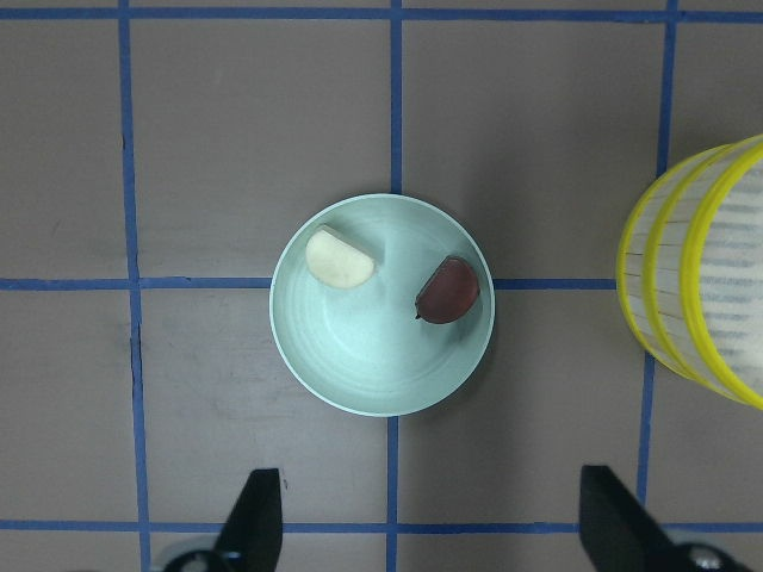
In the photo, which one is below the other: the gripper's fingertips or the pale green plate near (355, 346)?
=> the gripper's fingertips
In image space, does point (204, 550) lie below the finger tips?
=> yes
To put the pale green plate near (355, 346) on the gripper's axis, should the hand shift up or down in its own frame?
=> down
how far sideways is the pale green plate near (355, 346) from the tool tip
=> left: 4.0 cm
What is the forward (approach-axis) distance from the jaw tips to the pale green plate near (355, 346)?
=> 35.5 cm
